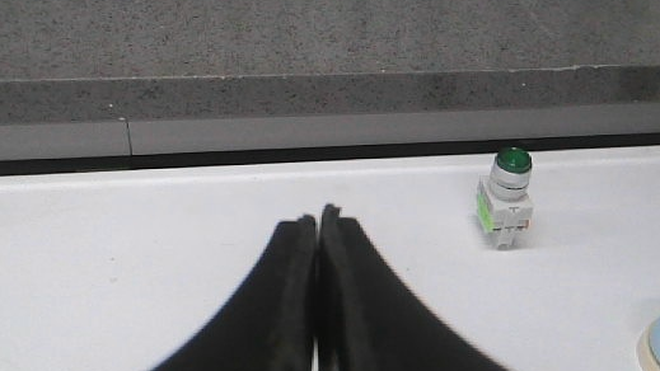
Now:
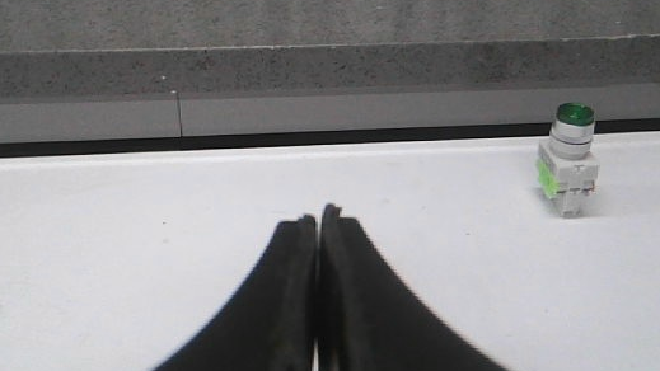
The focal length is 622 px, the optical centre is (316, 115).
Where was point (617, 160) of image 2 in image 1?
[554, 184]
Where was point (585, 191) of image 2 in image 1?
[519, 228]
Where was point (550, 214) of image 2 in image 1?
[486, 245]
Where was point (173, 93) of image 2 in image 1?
[121, 119]
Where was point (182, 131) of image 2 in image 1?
[131, 151]
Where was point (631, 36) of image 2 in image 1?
[575, 67]
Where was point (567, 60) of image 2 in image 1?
[513, 89]
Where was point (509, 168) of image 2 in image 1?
[452, 192]
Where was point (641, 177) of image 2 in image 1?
[575, 203]
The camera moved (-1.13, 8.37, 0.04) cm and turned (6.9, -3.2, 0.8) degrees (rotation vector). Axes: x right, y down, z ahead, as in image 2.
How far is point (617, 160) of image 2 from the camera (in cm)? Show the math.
In image 1: (554, 184)
Lens distortion: small
With the camera's turn undone = (554, 184) rotated by (-6.9, 3.2, -0.8) degrees = (602, 260)
Disparity in y = 260 - 160 = 100 px
Pixels from centre = 260 - 115 = 145 px
Depth = (focal length * move down - pixels from centre * move ahead) / disparity = (622 * 8.37 - 145 * 0.04) / 100 = (5206.14 - 5.8) / 100 = 5200.34 / 100 = 52.0 cm
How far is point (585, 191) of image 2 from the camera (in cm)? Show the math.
In image 1: (519, 228)
Lens distortion: small
With the camera's turn undone = (519, 228) rotated by (-6.9, 3.2, -0.8) degrees = (567, 307)
Disparity in y = 307 - 191 = 116 px
Pixels from centre = 307 - 115 = 192 px
Depth = (focal length * move down - pixels from centre * move ahead) / disparity = (622 * 8.37 - 192 * 0.04) / 116 = (5206.14 - 7.68) / 116 = 5198.46 / 116 = 44.8 cm
